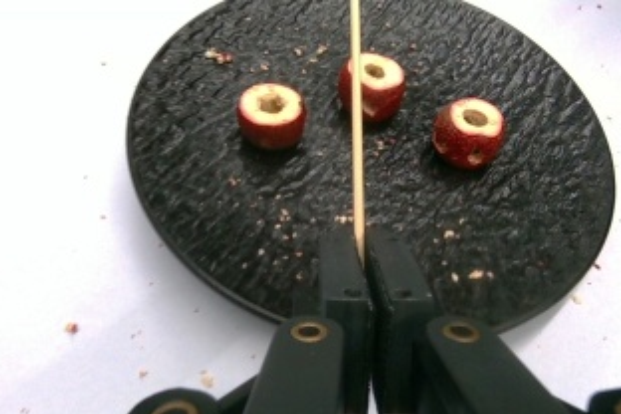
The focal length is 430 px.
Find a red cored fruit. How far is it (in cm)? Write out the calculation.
Position in the image: (269, 108)
Opposite edges: (237, 116), (305, 116)
Size in pixels = 305 - 237 = 68 px
Real size ≈ 2.8 cm
Depth = focal length · real size / size in pixels = 430 · 2.8 / 68 = 17.7 cm
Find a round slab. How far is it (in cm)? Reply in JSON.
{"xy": [504, 225], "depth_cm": 17.6}
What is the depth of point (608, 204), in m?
0.175
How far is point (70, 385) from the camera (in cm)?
14.7
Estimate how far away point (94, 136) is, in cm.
20.2
